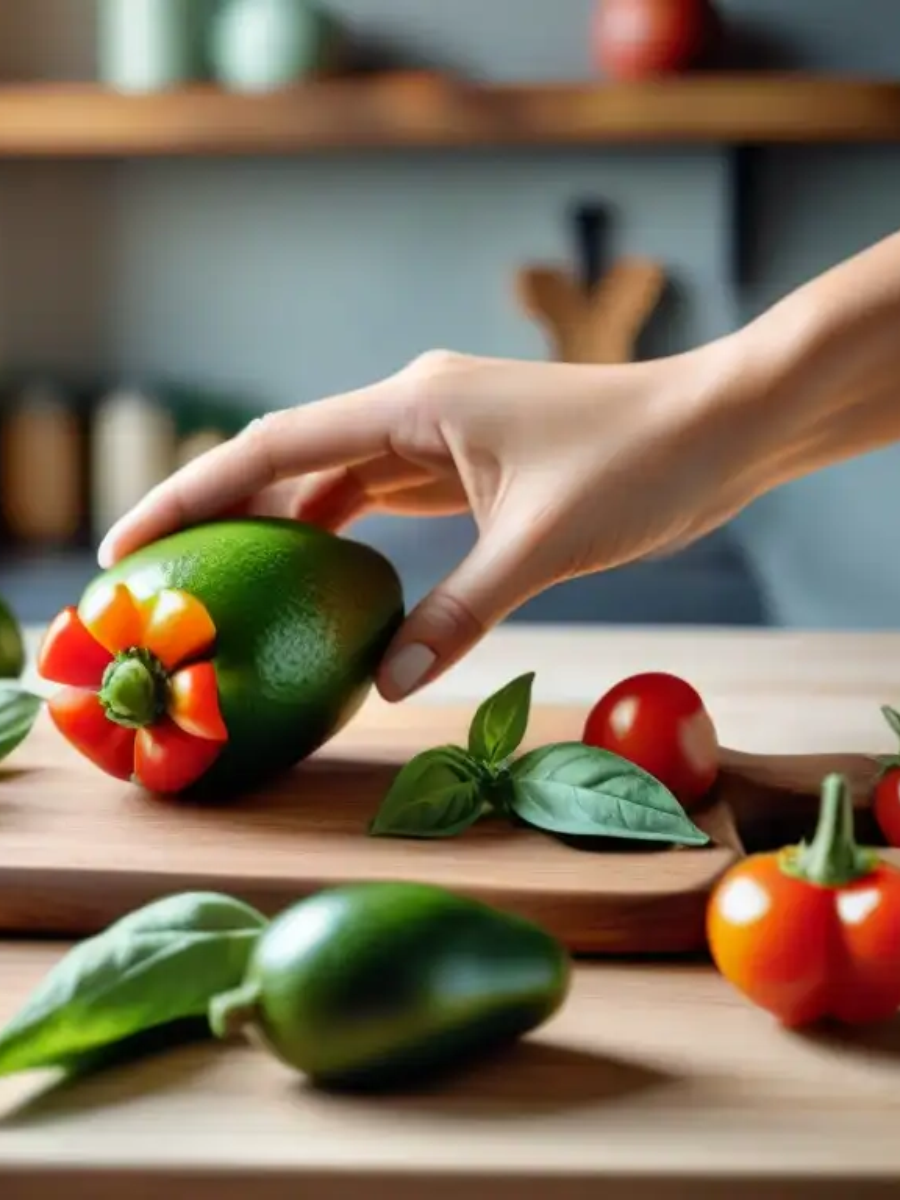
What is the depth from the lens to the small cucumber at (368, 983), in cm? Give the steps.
Opposite edges: (208, 1004), (564, 1002)
Actual size parallel to the image plane ≈ 11.8 cm
Size in the image = √((564 − 208)² + (1004 − 1002)²) = 356 px
Focal length ≈ 1820 px
Depth = focal length × actual size / size in the image = 1820 × 11.8 / 356 = 60.3 cm
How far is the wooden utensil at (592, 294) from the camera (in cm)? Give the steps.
Opposite edges: (581, 199), (629, 361)
Actual size parallel to the image plane ≈ 25.2 cm
Size in the image = √((629 − 581)² + (361 − 199)²) = 169 px
Depth = focal length × actual size / size in the image = 1820 × 25.2 / 169 = 271.4 cm
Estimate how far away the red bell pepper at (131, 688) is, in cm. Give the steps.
Opposite edges: (162, 589), (160, 794)
Actual size parallel to the image plane ≈ 9.6 cm
Size in the image = √((162 − 160)² + (794 − 589)²) = 205 px
Depth = focal length × actual size / size in the image = 1820 × 9.6 / 205 = 85.2 cm
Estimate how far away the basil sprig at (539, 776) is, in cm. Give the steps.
Opposite edges: (370, 825), (708, 836)
Actual size parallel to the image plane ≈ 15.5 cm
Size in the image = √((708 − 370)² + (836 − 825)²) = 338 px
Depth = focal length × actual size / size in the image = 1820 × 15.5 / 338 = 83.5 cm
